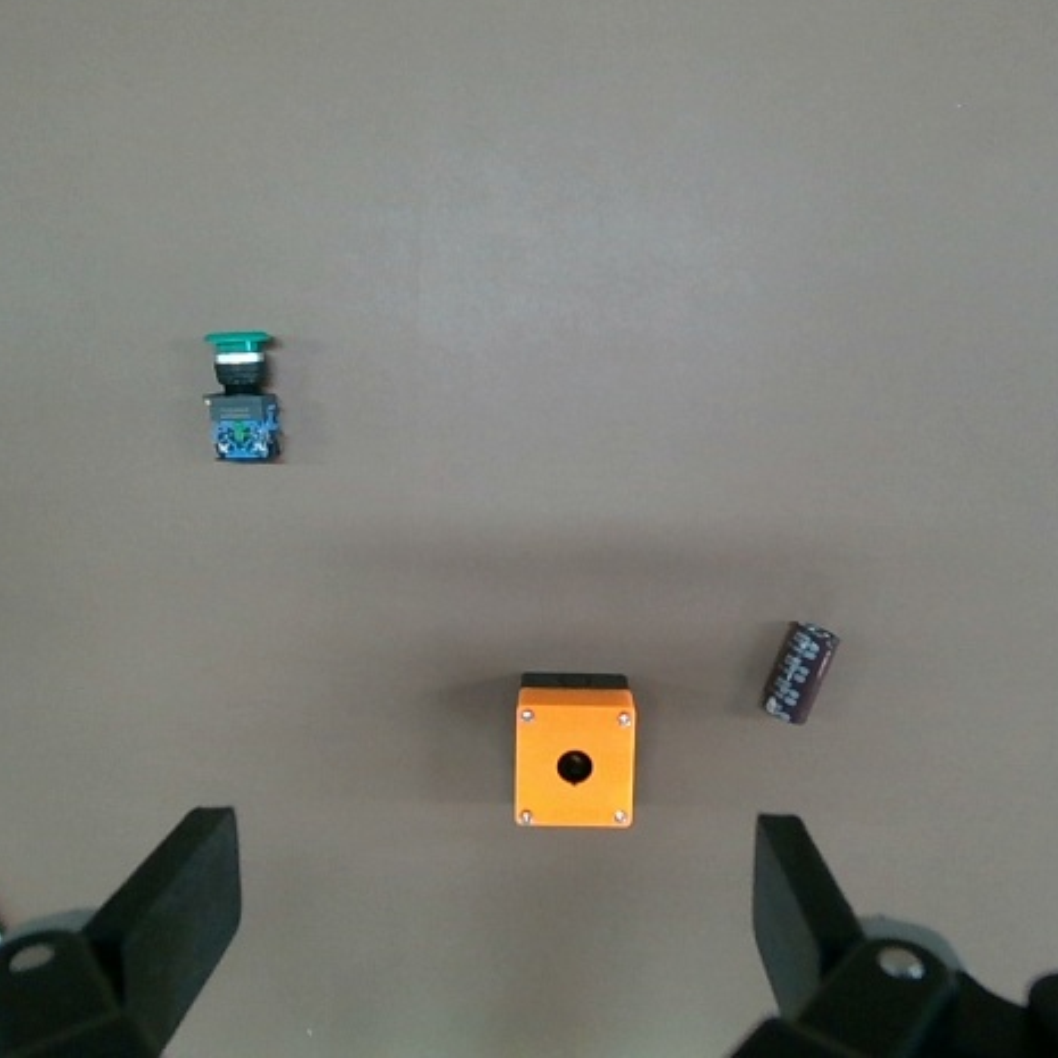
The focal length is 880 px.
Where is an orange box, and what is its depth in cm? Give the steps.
Location: (574, 717)
Edges: (575, 674), (575, 824)
Size in the image = 824 - 674 = 150 px
Real size: about 9.3 cm
Distance = focal length * real size / size in the image = 880 * 9.3 / 150 = 54.6 cm
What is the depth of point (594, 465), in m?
0.571
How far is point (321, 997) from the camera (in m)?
0.631
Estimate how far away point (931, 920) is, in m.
0.622
